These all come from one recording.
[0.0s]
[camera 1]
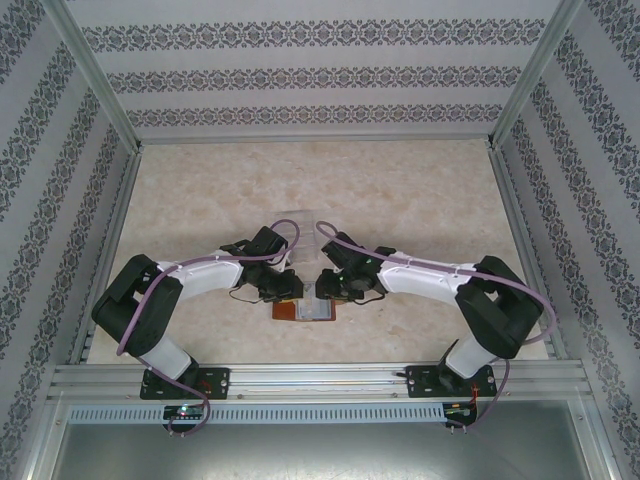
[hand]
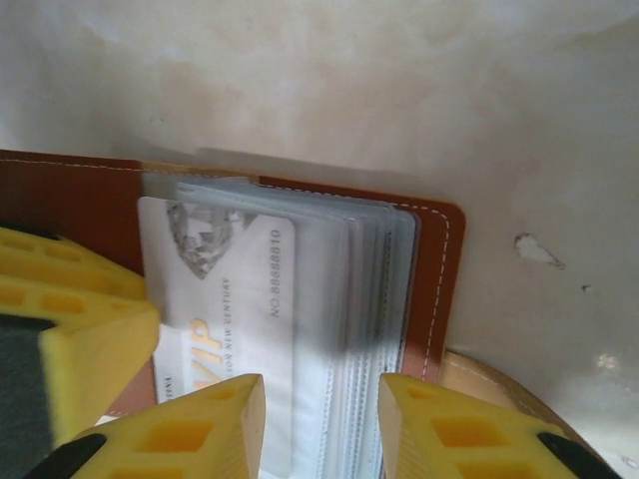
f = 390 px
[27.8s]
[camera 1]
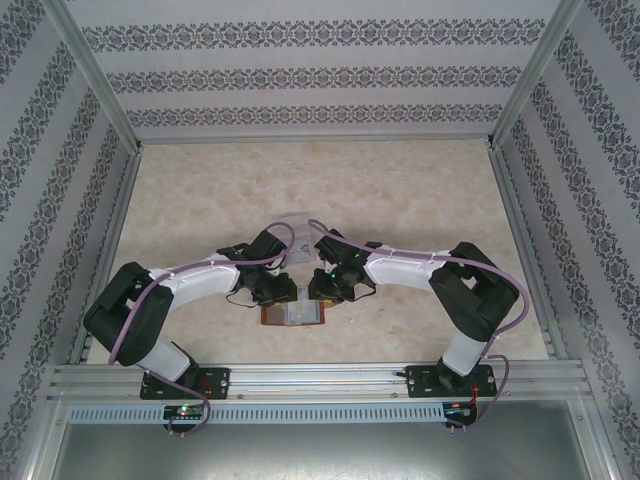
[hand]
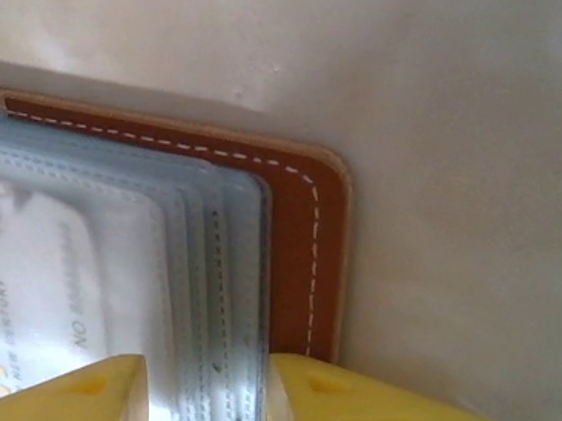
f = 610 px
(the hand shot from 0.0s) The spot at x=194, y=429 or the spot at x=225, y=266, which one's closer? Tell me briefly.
That's the spot at x=194, y=429.

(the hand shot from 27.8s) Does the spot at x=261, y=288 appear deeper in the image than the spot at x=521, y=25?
Yes

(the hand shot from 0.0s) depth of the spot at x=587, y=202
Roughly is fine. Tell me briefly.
Depth: 85 millimeters.

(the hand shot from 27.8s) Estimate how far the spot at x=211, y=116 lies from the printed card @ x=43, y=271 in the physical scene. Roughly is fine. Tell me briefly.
Best guess: 37 millimeters.

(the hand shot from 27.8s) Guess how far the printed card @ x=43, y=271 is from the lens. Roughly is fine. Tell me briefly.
Around 93 millimeters.

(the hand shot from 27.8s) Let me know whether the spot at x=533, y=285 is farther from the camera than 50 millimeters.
Yes

